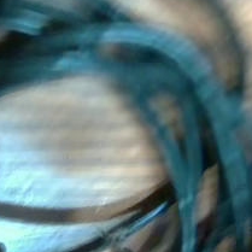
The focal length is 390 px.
The spot at pixel x=98, y=3 has a depth from the camera of 9.3 cm.
When the spot at pixel x=174, y=198 and the spot at pixel x=27, y=195 are compared by camera distance, the farther is the spot at pixel x=174, y=198.
Weighing the spot at pixel x=211, y=139 against the coil seen at x=39, y=89 for camera distance, the nearer is the coil seen at x=39, y=89.
